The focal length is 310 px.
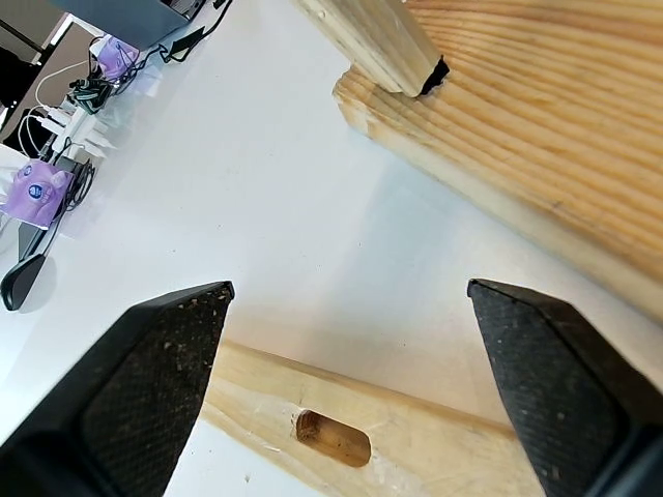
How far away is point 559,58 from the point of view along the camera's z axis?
12.2 cm

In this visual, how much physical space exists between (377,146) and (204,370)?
0.160 m

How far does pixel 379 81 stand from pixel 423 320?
11.6cm

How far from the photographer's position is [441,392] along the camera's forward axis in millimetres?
117

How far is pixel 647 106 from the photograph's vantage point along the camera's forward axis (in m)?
0.098

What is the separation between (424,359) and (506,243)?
57mm

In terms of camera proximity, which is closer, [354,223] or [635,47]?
[635,47]

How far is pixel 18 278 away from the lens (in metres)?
0.504

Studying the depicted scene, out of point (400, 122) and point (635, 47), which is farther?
point (400, 122)

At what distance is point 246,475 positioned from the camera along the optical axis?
143 millimetres

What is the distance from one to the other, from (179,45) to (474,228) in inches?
27.12

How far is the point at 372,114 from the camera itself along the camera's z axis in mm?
168

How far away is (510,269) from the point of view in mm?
122

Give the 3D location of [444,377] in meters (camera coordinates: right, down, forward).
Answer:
(0.039, 0.041, 0.119)

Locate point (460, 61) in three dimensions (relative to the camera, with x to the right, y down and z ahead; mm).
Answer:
(57, -98, 149)

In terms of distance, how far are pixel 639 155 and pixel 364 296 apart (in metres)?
0.111

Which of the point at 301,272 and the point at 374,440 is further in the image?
the point at 301,272

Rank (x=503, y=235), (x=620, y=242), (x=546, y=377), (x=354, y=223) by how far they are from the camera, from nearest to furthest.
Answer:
(x=546, y=377), (x=620, y=242), (x=503, y=235), (x=354, y=223)

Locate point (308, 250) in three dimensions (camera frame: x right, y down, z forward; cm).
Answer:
(-2.0, -1.1, 19.0)

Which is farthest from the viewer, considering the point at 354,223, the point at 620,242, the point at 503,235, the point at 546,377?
the point at 354,223

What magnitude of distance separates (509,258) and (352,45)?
0.107 m

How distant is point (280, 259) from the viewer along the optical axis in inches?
7.90

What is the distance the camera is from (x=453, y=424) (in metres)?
0.097
